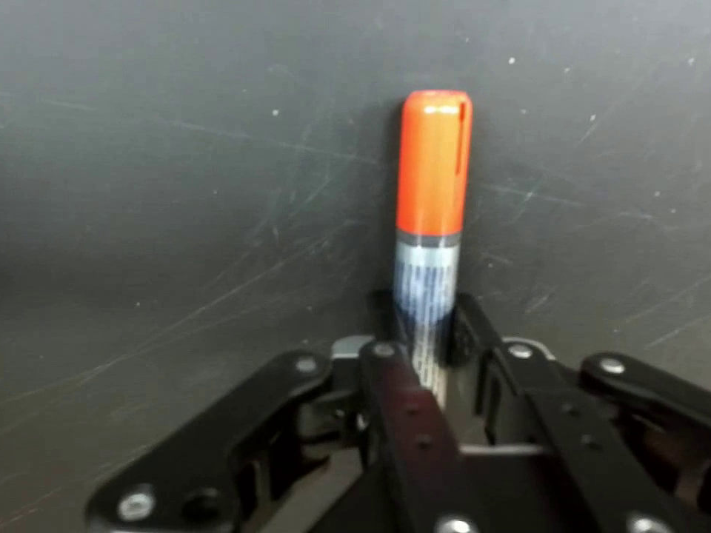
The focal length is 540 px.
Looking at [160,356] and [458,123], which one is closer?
[458,123]

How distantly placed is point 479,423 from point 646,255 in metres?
0.079

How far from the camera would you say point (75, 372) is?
0.175m

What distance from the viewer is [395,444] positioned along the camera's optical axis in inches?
3.50

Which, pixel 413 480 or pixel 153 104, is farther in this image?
pixel 153 104

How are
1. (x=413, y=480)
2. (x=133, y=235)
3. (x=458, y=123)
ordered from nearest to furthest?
(x=413, y=480), (x=458, y=123), (x=133, y=235)

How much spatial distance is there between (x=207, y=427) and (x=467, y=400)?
80 mm

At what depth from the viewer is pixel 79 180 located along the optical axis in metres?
0.152

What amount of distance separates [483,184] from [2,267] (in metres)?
0.147

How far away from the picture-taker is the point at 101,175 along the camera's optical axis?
15.2 cm

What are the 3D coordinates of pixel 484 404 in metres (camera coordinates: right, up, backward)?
(0.033, -0.035, -0.141)

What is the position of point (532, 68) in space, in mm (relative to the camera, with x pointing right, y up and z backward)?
(48, 54, -151)

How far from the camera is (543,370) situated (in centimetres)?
12.3

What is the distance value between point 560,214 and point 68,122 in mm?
144

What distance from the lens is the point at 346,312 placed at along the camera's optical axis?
17.5cm

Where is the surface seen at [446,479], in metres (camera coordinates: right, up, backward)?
(0.013, -0.031, -0.079)

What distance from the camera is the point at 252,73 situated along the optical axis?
14.5cm

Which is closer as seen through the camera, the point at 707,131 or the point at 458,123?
the point at 458,123

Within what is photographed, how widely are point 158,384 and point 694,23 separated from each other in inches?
7.49

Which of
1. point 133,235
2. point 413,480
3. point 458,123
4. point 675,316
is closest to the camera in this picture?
point 413,480

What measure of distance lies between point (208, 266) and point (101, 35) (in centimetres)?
6.9

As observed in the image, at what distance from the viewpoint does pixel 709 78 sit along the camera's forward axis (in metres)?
0.156

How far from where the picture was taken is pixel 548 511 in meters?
0.085
